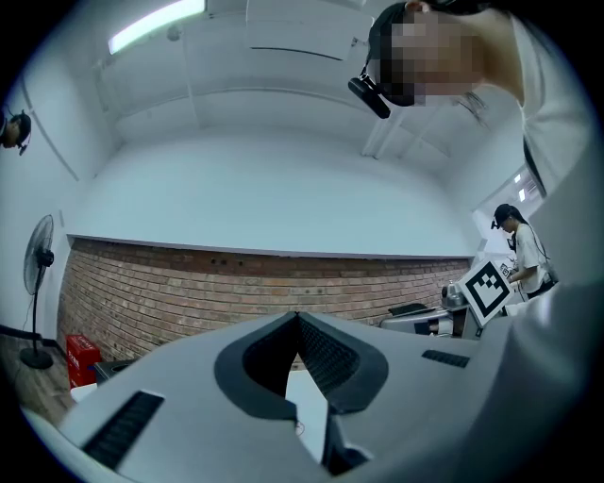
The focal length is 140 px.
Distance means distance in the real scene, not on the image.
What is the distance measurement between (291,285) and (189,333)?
30.04 inches

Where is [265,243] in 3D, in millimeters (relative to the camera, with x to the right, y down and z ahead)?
(-236, 15, 899)

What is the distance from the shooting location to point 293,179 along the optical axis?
1.205 metres

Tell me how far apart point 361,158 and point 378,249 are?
4.376 feet

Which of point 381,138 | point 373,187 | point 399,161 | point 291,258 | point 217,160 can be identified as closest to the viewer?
point 291,258

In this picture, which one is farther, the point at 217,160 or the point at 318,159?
the point at 318,159

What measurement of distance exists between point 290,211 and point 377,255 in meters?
0.751

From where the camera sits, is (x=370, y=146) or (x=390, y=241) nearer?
(x=390, y=241)

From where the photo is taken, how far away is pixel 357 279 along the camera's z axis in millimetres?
1054

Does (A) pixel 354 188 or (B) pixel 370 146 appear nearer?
(A) pixel 354 188

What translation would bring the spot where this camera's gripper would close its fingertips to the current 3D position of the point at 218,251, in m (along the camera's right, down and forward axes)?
(-0.572, 0.013, 0.768)

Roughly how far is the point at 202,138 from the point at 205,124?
0.427 meters

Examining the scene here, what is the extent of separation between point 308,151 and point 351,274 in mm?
1378

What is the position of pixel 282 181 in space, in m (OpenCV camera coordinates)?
(-0.170, -0.520, 1.170)

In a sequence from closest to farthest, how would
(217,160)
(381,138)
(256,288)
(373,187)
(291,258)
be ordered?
1. (256,288)
2. (291,258)
3. (217,160)
4. (373,187)
5. (381,138)

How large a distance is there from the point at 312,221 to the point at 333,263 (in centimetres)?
36.3

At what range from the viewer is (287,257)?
40.67 inches

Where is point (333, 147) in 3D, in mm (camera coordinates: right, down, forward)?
(403, -1212, 1617)

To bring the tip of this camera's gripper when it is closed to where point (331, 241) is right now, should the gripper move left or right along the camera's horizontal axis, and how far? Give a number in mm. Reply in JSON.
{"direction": "right", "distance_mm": 201}

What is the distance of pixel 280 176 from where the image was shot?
119.3cm

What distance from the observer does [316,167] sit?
134.8 centimetres

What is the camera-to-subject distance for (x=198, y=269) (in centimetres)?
87.0

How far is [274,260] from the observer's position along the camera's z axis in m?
1.001

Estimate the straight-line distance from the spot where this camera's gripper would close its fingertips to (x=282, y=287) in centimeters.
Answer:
87.1

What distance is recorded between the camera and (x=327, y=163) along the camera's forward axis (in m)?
1.418

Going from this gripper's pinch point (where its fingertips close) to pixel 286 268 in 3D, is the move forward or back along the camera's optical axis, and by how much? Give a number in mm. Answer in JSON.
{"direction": "forward", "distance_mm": 883}

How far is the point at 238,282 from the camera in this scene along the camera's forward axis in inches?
35.02
